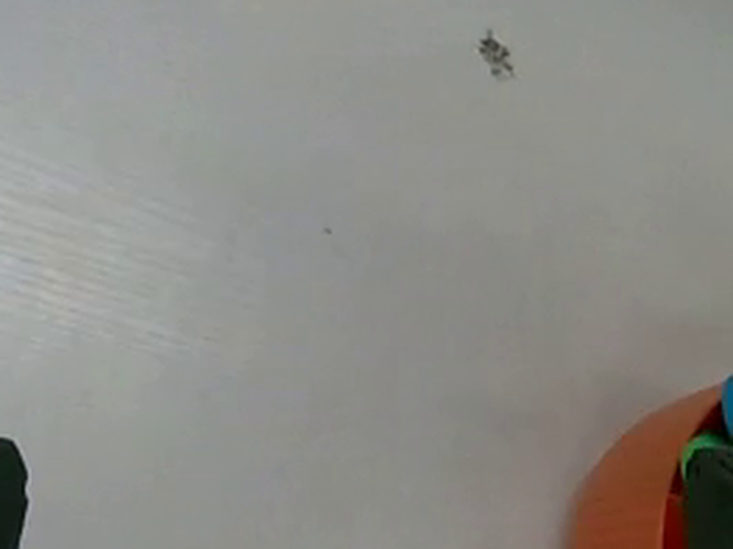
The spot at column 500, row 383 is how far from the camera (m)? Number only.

0.465

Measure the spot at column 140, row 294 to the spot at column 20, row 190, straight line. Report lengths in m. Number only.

0.062

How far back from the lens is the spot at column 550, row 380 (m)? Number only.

0.472

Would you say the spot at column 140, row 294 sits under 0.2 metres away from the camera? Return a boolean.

False

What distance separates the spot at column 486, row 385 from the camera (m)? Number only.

0.463

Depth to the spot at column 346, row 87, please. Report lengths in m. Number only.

0.487

